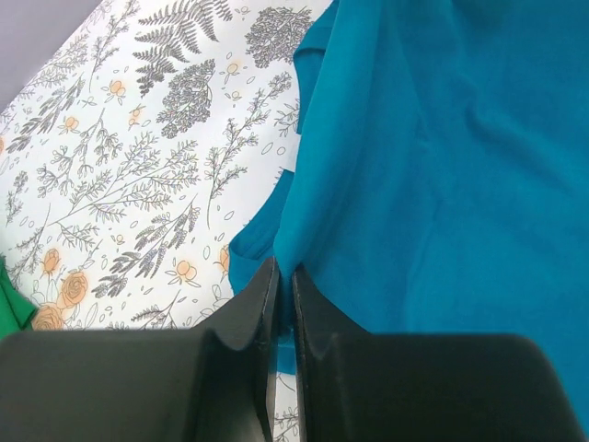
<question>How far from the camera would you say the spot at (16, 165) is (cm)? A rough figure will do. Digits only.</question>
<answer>35</answer>
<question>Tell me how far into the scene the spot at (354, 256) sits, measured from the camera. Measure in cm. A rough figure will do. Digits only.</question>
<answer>18</answer>
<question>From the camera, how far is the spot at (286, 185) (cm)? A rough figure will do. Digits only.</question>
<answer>23</answer>
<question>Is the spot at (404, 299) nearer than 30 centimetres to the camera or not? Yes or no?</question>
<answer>yes</answer>
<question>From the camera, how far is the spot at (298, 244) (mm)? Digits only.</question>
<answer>135</answer>
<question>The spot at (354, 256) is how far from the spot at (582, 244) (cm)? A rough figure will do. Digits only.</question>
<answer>10</answer>
